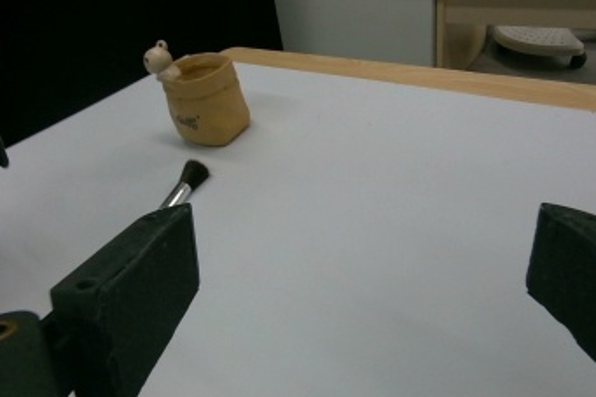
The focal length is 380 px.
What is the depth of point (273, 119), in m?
0.434
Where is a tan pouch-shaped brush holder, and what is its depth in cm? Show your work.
Position in the image: (208, 111)
Edge pixels: (169, 113), (240, 88)
Size in pixels = sqrt((240 - 169)^2 + (113 - 88)^2) = 75 px
Actual size ≈ 7.8 cm
Distance from the camera = focal length * actual size / size in pixels = 380 * 7.8 / 75 = 39.5 cm
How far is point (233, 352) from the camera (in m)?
0.226
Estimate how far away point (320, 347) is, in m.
0.219
